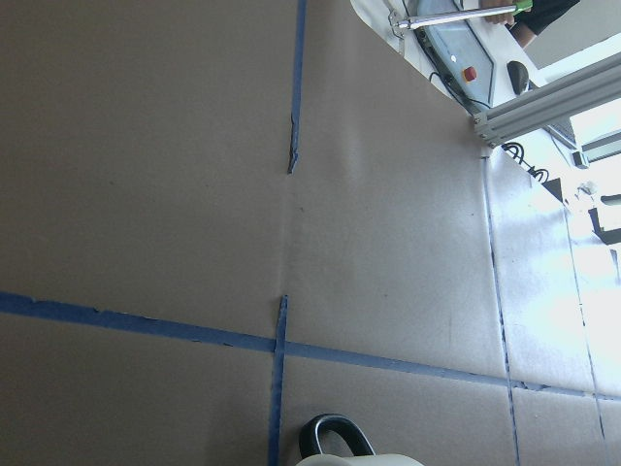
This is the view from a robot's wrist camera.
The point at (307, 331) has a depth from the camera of 36.0 cm.
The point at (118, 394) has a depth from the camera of 23.9 cm.
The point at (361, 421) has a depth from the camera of 38.2 cm.
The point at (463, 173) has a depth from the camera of 71.6 cm.
